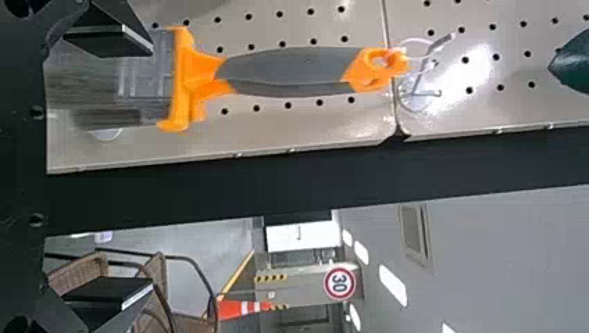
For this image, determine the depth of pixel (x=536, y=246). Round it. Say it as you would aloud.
two hundred twelve centimetres
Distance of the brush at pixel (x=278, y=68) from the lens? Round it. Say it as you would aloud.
eighteen centimetres
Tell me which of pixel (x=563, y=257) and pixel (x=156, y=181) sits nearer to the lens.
pixel (x=156, y=181)
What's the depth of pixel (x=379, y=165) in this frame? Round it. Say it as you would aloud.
twenty-nine centimetres
